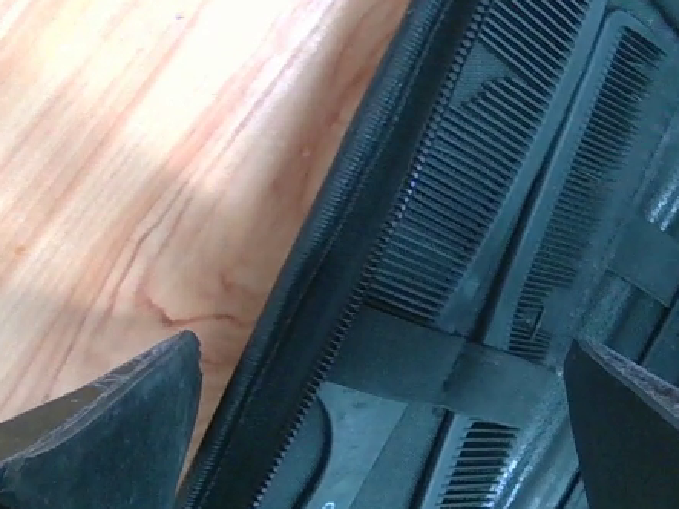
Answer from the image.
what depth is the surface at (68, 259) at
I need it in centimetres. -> 15.2 cm
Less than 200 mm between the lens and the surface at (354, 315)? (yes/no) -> yes
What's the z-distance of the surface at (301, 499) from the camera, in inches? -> 6.3 in
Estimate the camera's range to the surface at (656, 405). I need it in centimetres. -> 9.7 cm
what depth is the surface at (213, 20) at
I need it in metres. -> 0.148 m
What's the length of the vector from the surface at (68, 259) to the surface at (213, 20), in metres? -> 0.062 m
